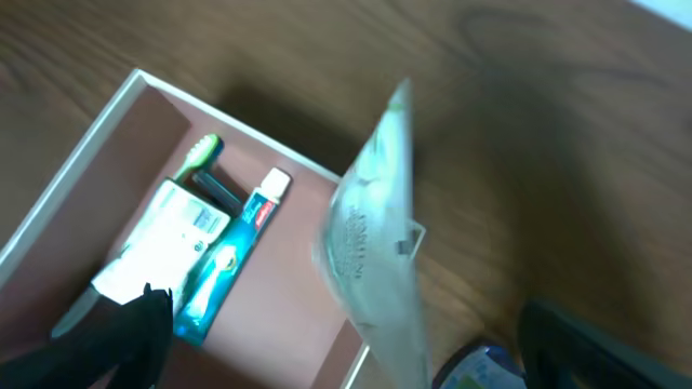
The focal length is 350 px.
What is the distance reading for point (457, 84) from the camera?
0.321 meters

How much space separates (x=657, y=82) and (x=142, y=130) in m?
0.455

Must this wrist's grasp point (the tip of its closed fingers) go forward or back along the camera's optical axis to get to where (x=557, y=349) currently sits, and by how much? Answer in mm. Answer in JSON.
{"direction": "back", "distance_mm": 17}

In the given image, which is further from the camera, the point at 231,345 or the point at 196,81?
the point at 196,81

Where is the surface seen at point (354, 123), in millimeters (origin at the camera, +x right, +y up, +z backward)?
(10, 61, -307)

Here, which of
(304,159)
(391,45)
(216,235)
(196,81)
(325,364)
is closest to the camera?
(304,159)

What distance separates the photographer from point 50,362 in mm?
59

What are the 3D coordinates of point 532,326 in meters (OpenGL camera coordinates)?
(0.048, -0.034, -0.088)

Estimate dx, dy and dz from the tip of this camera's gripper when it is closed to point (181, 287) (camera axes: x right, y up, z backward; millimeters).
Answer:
(-110, -30, -144)

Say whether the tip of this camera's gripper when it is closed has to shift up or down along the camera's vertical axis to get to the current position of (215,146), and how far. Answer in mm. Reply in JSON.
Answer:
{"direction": "up", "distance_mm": 72}

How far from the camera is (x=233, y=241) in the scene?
25.9 centimetres

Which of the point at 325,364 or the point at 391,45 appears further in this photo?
the point at 391,45

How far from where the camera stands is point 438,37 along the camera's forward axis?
1.075 feet

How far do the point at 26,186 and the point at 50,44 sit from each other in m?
0.124

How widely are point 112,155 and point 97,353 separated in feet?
0.587

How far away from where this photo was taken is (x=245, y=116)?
0.300 metres

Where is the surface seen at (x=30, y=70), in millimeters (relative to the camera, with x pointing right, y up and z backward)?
(-263, 103, -293)

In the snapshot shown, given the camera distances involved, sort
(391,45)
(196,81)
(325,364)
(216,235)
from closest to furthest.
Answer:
(216,235) → (325,364) → (196,81) → (391,45)

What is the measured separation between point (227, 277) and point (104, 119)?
132 millimetres

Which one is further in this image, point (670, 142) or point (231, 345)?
point (670, 142)

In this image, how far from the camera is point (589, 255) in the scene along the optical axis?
0.996 ft

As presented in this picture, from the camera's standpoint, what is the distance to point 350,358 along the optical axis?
8.15 inches

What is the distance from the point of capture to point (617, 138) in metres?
0.325

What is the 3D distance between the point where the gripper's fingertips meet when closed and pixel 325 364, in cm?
19.8

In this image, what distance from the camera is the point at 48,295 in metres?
0.226

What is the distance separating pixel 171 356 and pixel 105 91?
0.224 meters

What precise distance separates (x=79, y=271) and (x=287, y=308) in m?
0.151
